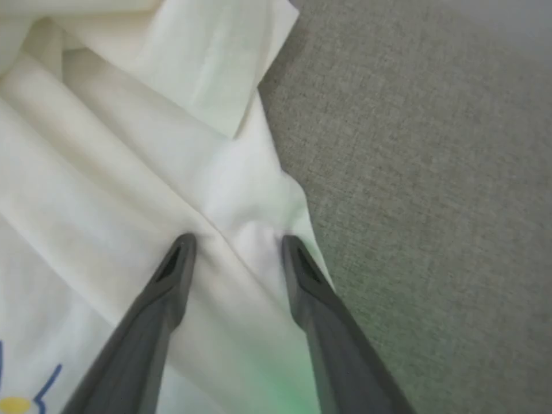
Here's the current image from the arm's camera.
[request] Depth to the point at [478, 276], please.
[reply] The point at [478, 276] has a depth from the camera of 0.117 meters.
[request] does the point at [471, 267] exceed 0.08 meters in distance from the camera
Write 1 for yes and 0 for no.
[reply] 1
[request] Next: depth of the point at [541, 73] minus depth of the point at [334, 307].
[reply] Measured from the camera, the point at [541, 73] sits behind the point at [334, 307] by 0.062 meters.
